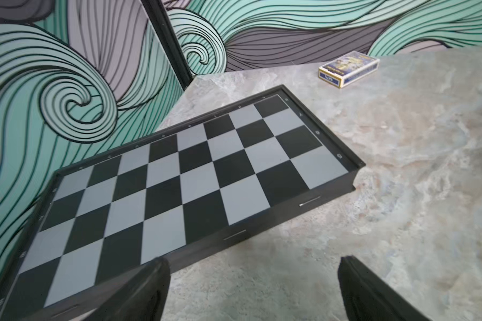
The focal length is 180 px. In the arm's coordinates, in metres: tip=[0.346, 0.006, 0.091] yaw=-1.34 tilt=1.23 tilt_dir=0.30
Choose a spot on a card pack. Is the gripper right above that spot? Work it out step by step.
Card pack: pixel (349, 69)
Spot straight below the gripper: (272, 295)
Error right in the image ≈ 0.166 m
Error up in the image ≈ 0.312 m
Image right, in the arm's axes = (cos(yaw), sin(yaw)) = (cos(-1.34), sin(-1.34)) = (0.229, -0.973)
Image up, in the arm's axes = (-sin(yaw), cos(yaw)) = (0.973, 0.229)
Move = error right · image right + error up · image up = 0.166 · (0.229, -0.973) + 0.312 · (0.973, 0.229) = (0.342, -0.090) m
Goal = tip + move = (0.346, 0.006) + (0.342, -0.090) = (0.688, -0.084) m
Length of the move = √(0.342² + (-0.090)²) = 0.354 m
Lined up (within 0.02 m)? 0.354 ≥ 0.02, so no
